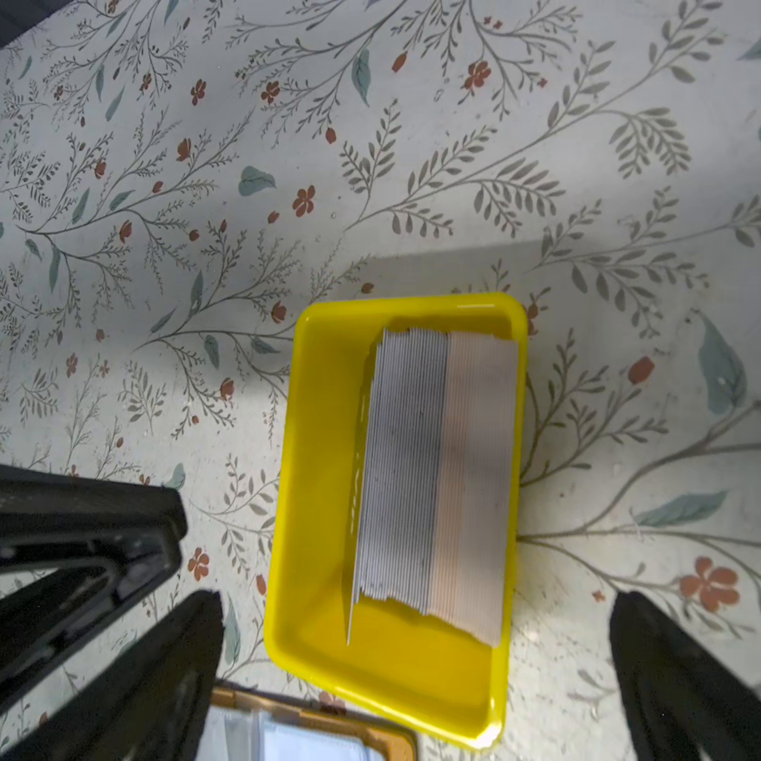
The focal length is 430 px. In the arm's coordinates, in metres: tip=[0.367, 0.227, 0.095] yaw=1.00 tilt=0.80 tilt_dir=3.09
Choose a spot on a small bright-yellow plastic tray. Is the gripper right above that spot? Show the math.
Small bright-yellow plastic tray: at (411, 669)
Spot straight below the gripper: (472, 576)
Offset right in the picture ≈ -0.032 m
Offset up in the picture ≈ -0.036 m
Picture right, in the arm's axes = (cos(yaw), sin(yaw)) = (cos(1.00), sin(1.00)) = (0.540, 0.841)
Picture up, in the arm's axes = (-sin(yaw), cos(yaw)) = (-0.841, 0.540)
Move = offset right × picture right + offset up × picture up = -0.032 × (0.540, 0.841) + (-0.036) × (-0.841, 0.540) = (0.013, -0.046) m
New position = tip + move = (0.367, 0.227) + (0.013, -0.046) = (0.380, 0.181) m
Distance to move = √(0.013² + (-0.046)²) = 0.048 m
Lined up (within 0.02 m)? 0.048 ≥ 0.02, so no
